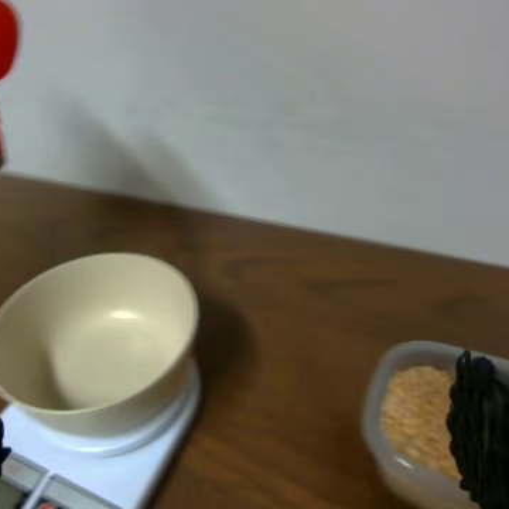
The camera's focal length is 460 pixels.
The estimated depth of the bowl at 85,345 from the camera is 0.429 m.
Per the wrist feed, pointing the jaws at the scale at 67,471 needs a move down.
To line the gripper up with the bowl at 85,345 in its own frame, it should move 0.120 m left and 0.187 m down.
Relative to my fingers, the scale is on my left.
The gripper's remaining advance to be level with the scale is 0.179 m.
